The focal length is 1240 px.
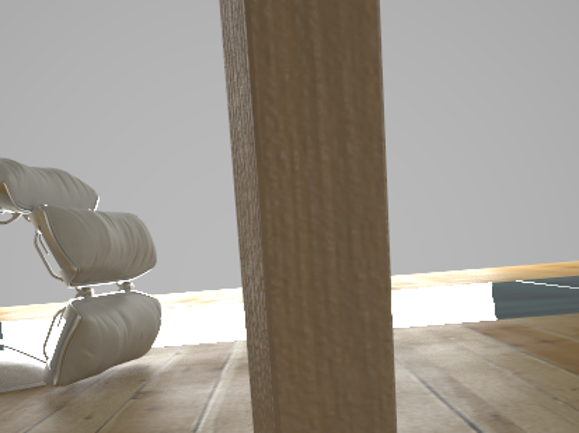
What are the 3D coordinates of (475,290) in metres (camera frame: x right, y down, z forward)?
(0.69, 0.28, 4.64)

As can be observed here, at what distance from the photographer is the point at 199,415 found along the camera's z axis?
1552mm

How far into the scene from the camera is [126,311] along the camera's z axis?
2.21 meters

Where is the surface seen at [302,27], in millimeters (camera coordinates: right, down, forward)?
(3, -43, 286)

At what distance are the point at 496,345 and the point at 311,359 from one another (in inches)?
77.9

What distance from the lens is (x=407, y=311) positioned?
357 cm

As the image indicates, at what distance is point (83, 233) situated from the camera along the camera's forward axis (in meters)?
1.98

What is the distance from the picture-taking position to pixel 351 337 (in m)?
0.29

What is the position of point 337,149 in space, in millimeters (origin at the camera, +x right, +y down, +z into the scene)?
(11, -16, 289)

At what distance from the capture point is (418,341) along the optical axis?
96.9 inches

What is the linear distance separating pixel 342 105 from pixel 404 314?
3.17 meters

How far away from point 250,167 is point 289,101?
20mm

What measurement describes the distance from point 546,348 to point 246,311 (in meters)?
1.84

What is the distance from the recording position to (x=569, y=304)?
3.27 meters

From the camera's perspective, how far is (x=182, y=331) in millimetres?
3478

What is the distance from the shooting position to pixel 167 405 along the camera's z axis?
169cm

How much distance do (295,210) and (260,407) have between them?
55 mm
